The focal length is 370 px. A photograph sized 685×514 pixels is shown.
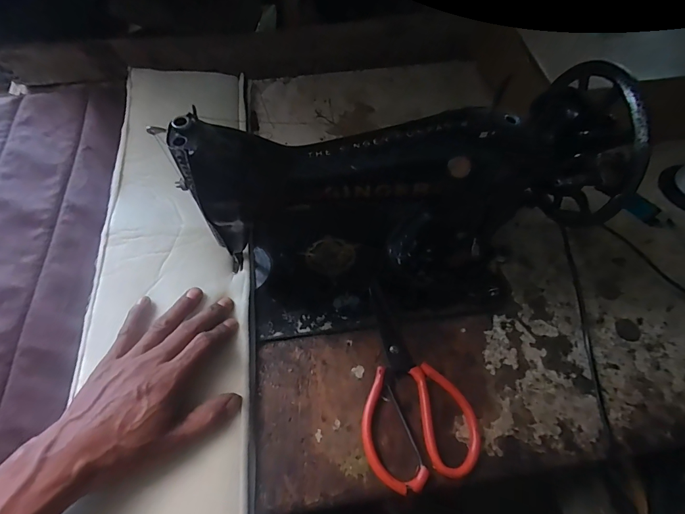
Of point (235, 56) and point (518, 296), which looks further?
point (235, 56)

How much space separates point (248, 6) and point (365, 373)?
2.240ft

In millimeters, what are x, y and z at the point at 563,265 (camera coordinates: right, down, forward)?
(248, 9, 410)

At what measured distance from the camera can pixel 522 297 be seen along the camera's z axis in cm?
40.5

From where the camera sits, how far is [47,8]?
58.0cm

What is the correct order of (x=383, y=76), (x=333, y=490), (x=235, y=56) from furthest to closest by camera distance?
1. (x=235, y=56)
2. (x=383, y=76)
3. (x=333, y=490)

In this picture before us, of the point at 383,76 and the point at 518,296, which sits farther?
the point at 383,76

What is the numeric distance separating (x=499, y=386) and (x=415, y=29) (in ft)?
1.938

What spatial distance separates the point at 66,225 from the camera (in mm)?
437

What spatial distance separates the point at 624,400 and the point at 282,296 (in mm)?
355

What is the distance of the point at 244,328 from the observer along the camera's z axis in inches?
14.63

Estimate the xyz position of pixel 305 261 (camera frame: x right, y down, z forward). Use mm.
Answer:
(-44, 6, 429)

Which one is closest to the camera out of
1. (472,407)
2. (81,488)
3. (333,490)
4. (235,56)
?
(81,488)

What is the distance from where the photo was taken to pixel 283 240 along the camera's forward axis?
17.16 inches

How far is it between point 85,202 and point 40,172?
8.7 cm

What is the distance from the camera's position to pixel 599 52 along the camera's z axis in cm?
48.2

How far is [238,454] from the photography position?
12.37 inches

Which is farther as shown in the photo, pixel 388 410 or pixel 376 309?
pixel 376 309

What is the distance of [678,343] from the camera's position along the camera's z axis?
37.8 centimetres

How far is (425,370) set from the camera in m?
0.362

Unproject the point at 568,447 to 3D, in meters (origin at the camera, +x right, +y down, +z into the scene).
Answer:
(0.206, 0.174, 0.334)

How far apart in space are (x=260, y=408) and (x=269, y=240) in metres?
0.185

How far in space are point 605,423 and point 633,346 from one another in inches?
3.66
